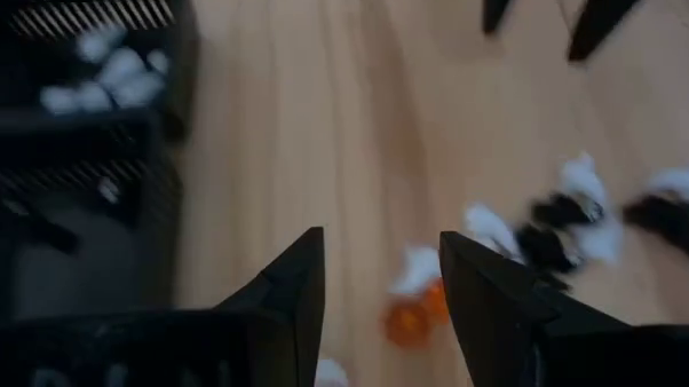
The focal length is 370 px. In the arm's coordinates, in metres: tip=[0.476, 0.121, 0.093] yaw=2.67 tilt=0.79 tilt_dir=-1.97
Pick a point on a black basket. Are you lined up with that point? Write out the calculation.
Black basket: at (54, 5)
Spot straight below the gripper: (402, 293)
Error right in the picture ≈ -0.212 m
Error up in the picture ≈ 0.172 m
Picture right, in the arm's axes = (cos(yaw), sin(yaw)) = (cos(2.67), sin(2.67)) = (-0.891, 0.454)
Picture up, in the arm's axes = (-sin(yaw), cos(yaw)) = (-0.454, -0.891)
Move = error right × picture right + error up × picture up = -0.212 × (-0.891, 0.454) + 0.172 × (-0.454, -0.891) = (0.111, -0.249) m
Target = tip + move = (0.476, 0.121) + (0.111, -0.249) = (0.587, -0.128) m
Distance to move = √(0.111² + (-0.249)²) = 0.273 m
Lined up (within 0.02 m)? 0.273 ≥ 0.02, so no
